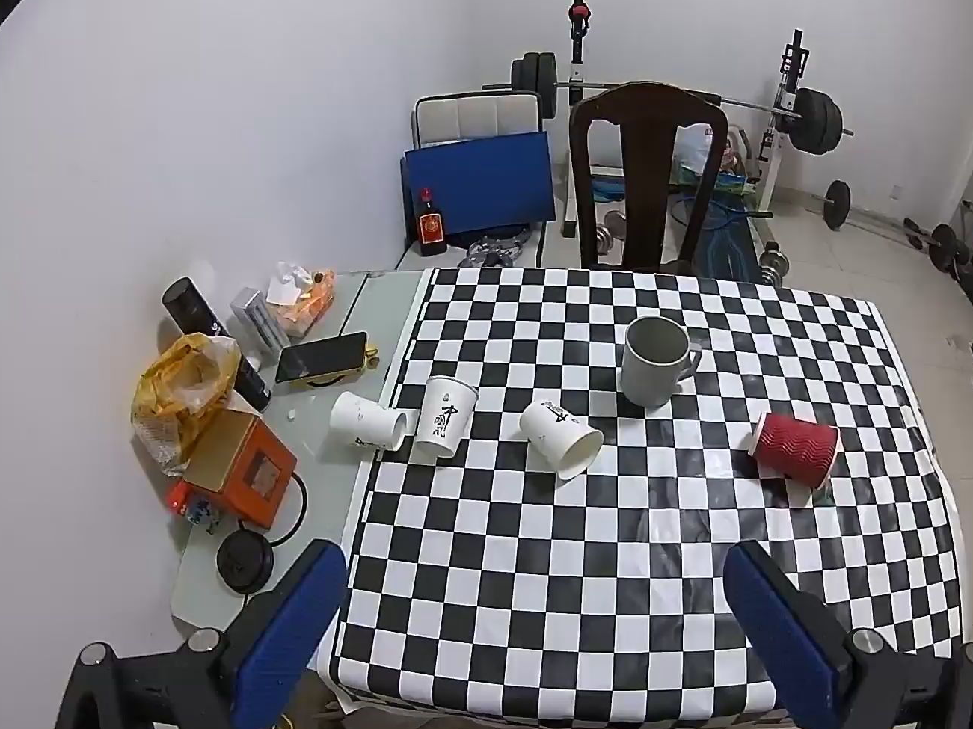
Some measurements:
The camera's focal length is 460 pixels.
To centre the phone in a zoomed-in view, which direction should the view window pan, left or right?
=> left
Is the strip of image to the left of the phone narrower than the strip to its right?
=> yes
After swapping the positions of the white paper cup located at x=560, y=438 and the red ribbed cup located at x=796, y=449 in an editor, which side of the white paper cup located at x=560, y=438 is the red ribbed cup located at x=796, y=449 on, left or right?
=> left
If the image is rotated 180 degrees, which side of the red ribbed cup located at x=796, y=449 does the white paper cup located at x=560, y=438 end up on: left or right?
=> right
